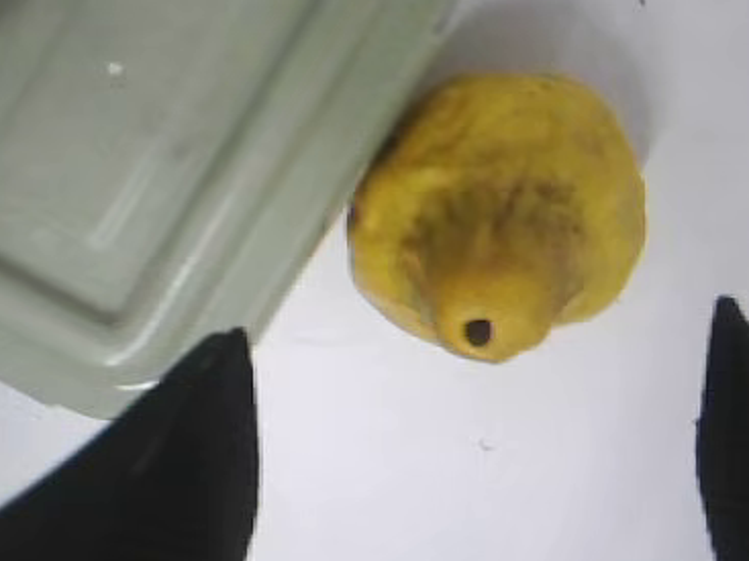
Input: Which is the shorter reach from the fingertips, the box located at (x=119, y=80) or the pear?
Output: pear
